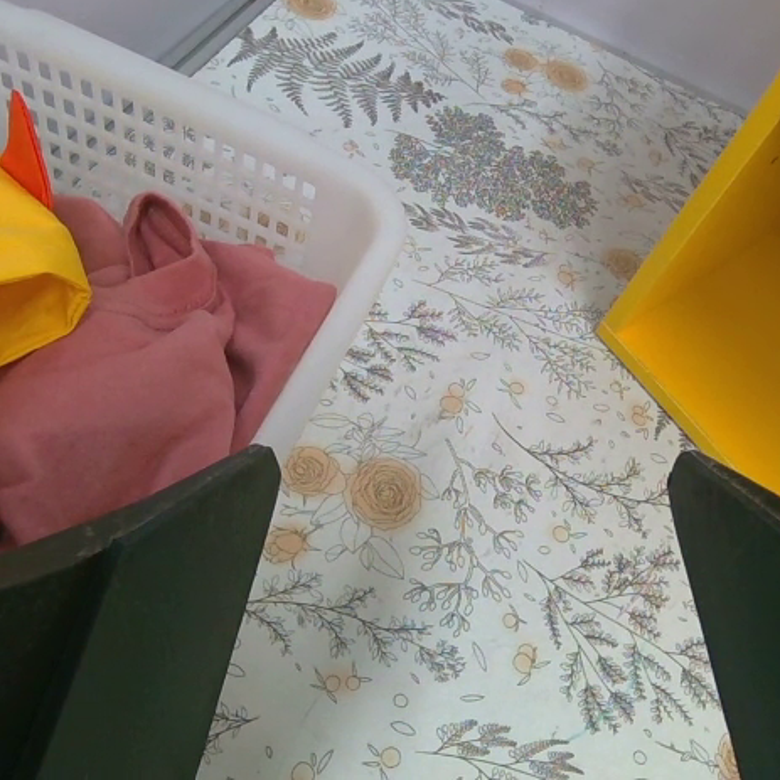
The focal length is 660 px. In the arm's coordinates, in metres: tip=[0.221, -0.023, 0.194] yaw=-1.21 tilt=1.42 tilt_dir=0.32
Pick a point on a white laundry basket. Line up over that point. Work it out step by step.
White laundry basket: pixel (128, 127)
Spot straight below the gripper: (372, 624)
Error right in the picture: about -0.141 m
Error up in the picture: about 0.202 m
Picture right, in the arm's axes = (cos(yaw), sin(yaw)) = (cos(-1.21), sin(-1.21)) = (0.353, -0.936)
Picture up, in the arm's axes = (-sin(yaw), cos(yaw)) = (0.936, 0.353)
Move = error right * picture right + error up * picture up = -0.141 * (0.353, -0.936) + 0.202 * (0.936, 0.353) = (0.139, 0.203) m
Goal = tip + move = (0.221, -0.023) + (0.139, 0.203) = (0.360, 0.180) m
Length of the move = sqrt(0.139^2 + 0.203^2) = 0.246 m
Lined up to begin with (within 0.02 m)? 0.246 >= 0.02, so no
